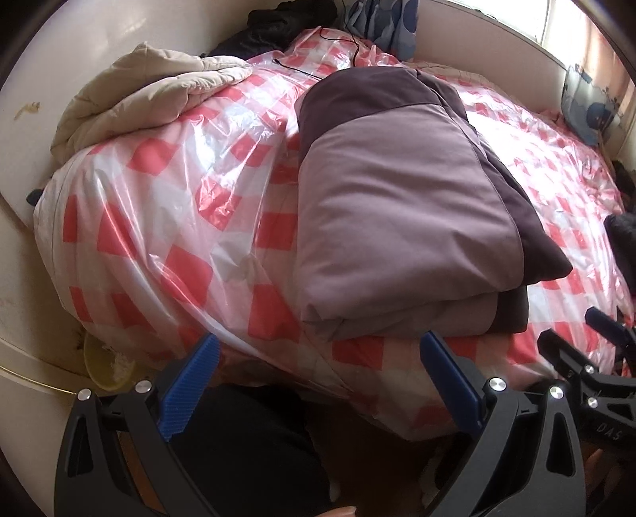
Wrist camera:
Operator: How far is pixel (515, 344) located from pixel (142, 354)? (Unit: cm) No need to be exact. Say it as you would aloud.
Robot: Fifty centimetres
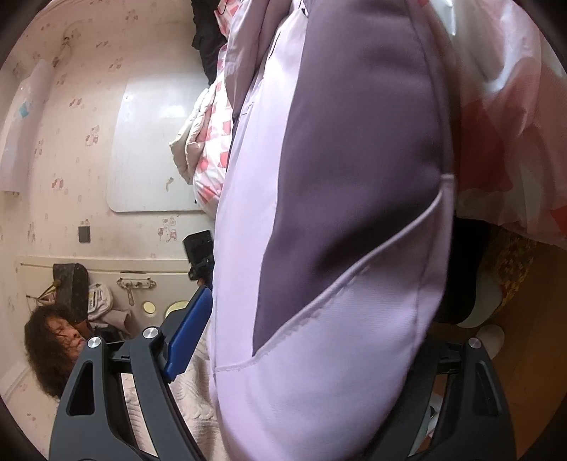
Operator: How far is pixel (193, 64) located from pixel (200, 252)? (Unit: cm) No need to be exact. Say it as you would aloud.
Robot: One hundred thirteen centimetres
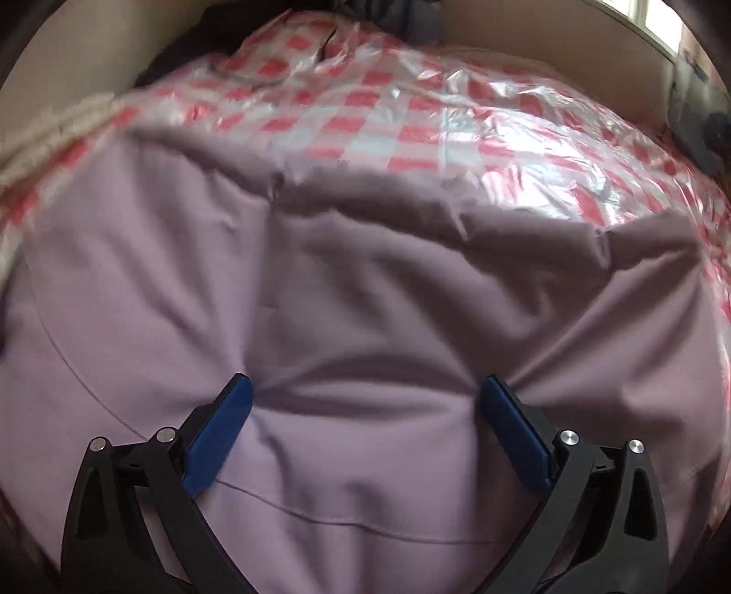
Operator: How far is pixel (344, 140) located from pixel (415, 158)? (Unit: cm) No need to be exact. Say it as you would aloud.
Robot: Nine centimetres
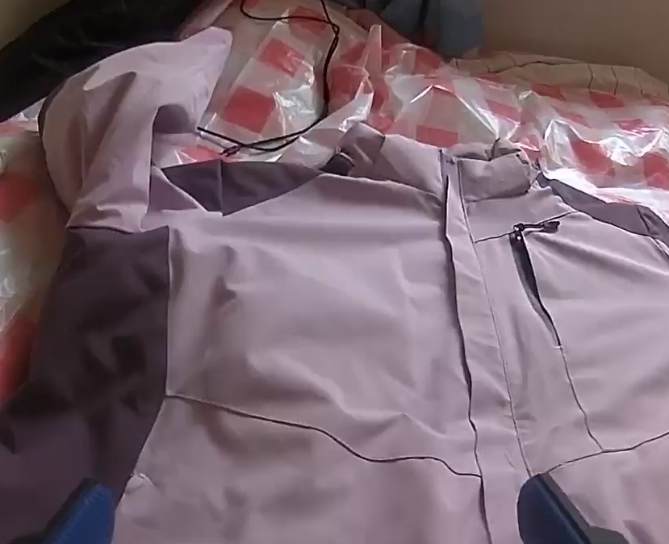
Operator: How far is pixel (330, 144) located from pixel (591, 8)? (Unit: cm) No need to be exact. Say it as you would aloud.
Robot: Seventy-one centimetres
